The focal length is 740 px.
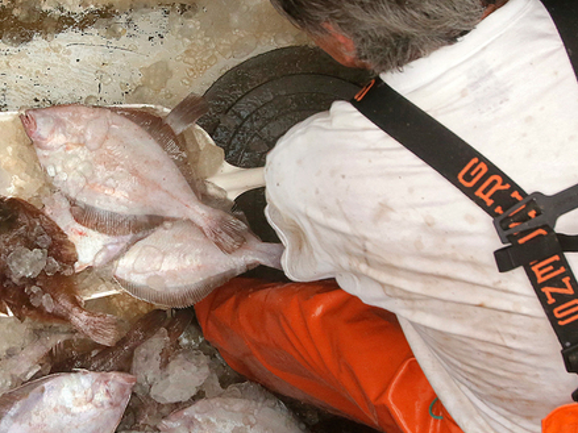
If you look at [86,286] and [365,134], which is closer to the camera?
[365,134]

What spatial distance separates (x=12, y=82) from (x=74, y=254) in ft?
2.42

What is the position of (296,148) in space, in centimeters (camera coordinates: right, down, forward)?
(1, -17, 189)

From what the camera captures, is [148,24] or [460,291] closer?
[460,291]

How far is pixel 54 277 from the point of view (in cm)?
267

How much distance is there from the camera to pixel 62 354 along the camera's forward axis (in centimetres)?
272

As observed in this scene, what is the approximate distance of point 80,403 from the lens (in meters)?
2.50

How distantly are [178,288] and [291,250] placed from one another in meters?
0.68

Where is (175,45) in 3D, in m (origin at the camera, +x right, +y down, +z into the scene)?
(-0.46, -0.68, 2.98)

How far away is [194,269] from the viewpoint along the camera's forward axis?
104 inches

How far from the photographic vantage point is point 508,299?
5.51 ft

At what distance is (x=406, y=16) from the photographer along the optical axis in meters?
1.64

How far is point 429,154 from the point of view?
5.42 feet

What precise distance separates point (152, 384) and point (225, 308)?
1.39ft

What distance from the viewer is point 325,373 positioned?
2340mm

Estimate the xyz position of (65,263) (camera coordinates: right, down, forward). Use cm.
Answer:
(-83, 17, 267)

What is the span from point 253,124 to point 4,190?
1.00 m

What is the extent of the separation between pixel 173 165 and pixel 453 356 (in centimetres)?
123

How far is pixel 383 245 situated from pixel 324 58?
1514 millimetres

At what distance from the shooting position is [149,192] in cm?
259

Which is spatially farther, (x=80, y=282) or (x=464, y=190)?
(x=80, y=282)
